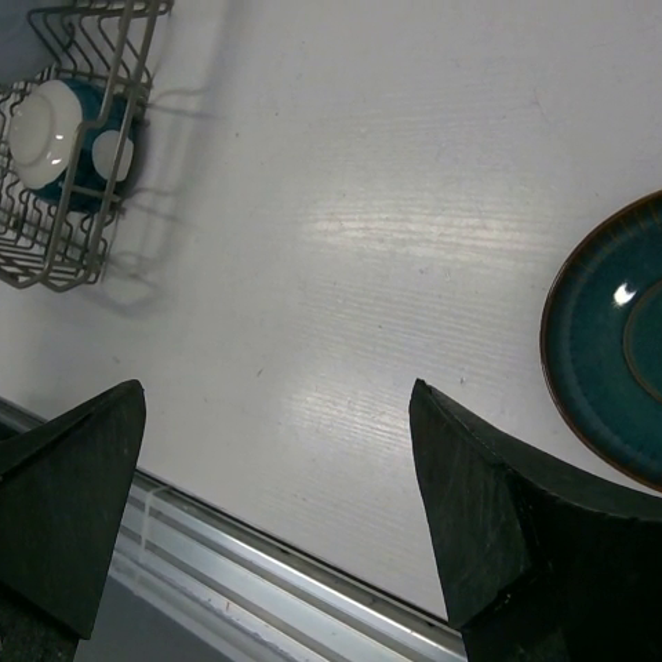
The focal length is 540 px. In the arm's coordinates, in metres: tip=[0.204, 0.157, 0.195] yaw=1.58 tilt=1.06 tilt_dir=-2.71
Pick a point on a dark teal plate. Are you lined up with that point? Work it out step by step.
Dark teal plate: pixel (633, 316)
Spot straight below the gripper: (486, 373)
Offset right in the picture ≈ 0.070 m
Offset up in the picture ≈ 0.029 m
Picture right, in the arm's axes = (cos(yaw), sin(yaw)) = (cos(1.58), sin(1.58)) = (-0.009, 1.000)
Picture up, in the arm's axes = (-sin(yaw), cos(yaw)) = (-1.000, -0.009)
Move = offset right × picture right + offset up × picture up = 0.070 × (-0.009, 1.000) + 0.029 × (-1.000, -0.009) = (-0.030, 0.070) m
New position = tip + move = (0.204, 0.157) + (-0.030, 0.070) = (0.174, 0.227) m
Distance to move = √((-0.030)² + 0.070²) = 0.076 m
Lined up (within 0.02 m)? 0.076 ≥ 0.02, so no
